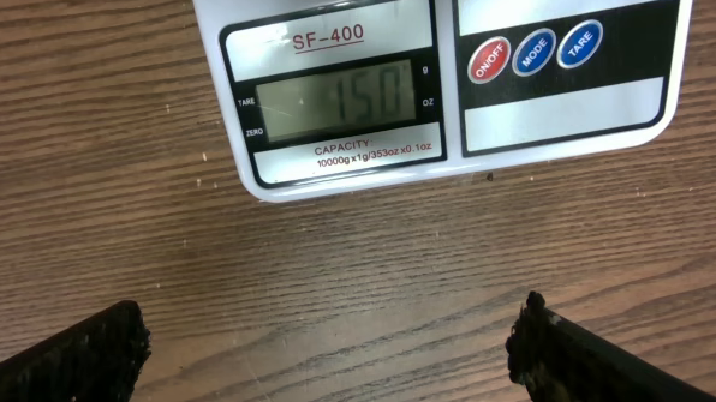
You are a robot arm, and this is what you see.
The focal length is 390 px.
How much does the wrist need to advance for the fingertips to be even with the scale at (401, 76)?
2.3 inches
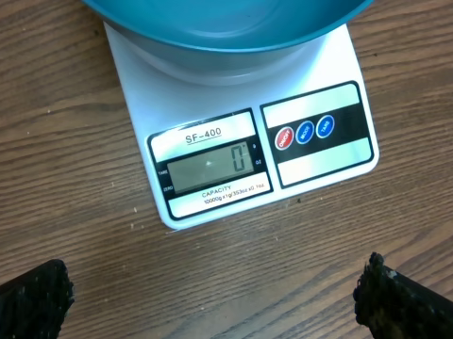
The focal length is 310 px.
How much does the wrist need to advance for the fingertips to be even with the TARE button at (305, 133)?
4.7 inches
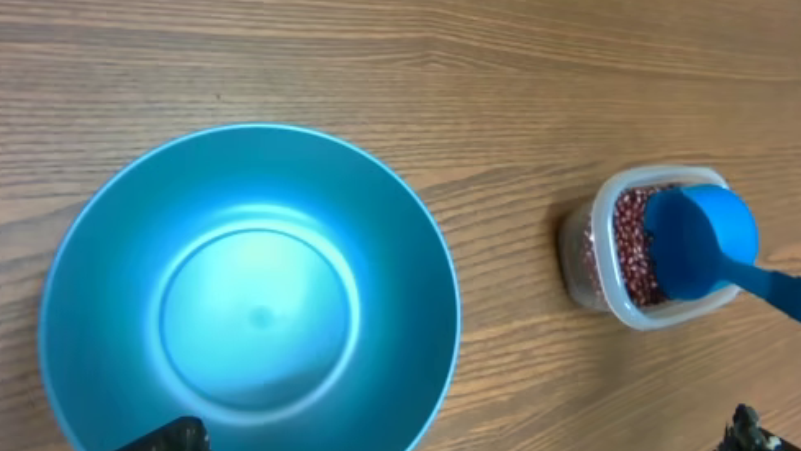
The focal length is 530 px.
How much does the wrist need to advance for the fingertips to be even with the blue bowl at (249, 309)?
6.8 inches
